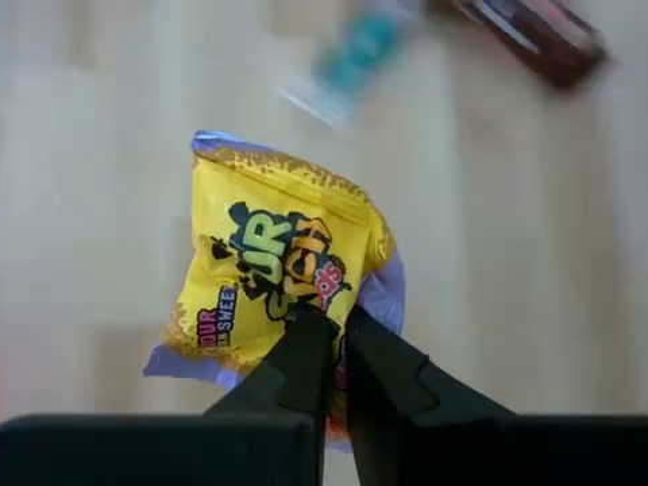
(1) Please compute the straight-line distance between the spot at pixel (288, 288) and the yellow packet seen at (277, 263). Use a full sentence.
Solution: The Euclidean distance from the spot at pixel (288, 288) to the yellow packet seen at (277, 263) measures 0.6 cm.
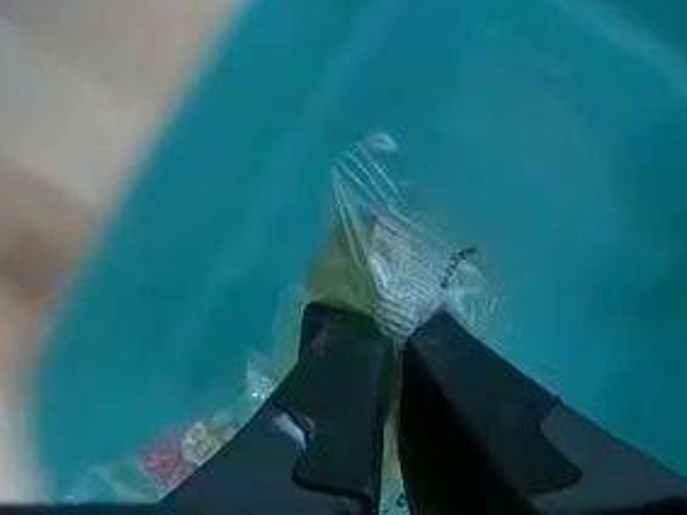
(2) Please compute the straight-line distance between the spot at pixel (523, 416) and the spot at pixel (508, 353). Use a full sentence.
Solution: The Euclidean distance from the spot at pixel (523, 416) to the spot at pixel (508, 353) measures 15.5 cm.
